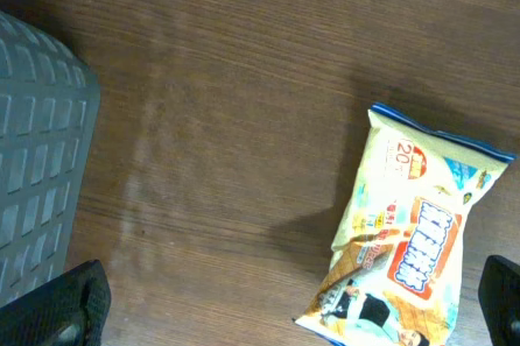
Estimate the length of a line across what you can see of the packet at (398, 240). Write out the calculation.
True span ≈ 10.6 cm
Edges: (342, 220), (461, 263)
Span in the image = √((461 − 342)² + (263 − 220)²) = 127 px
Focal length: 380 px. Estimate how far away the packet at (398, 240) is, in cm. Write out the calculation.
Depth = focal length × true span ÷ span in the image = 380 × 10.6 ÷ 127 = 31.7 cm
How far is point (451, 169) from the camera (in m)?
0.310
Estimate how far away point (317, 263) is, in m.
0.362
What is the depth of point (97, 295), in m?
0.091
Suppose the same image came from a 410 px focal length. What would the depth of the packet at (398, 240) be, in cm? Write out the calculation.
Depth = focal length × true span ÷ span in the image = 410 × 10.6 ÷ 127 = 34.2 cm
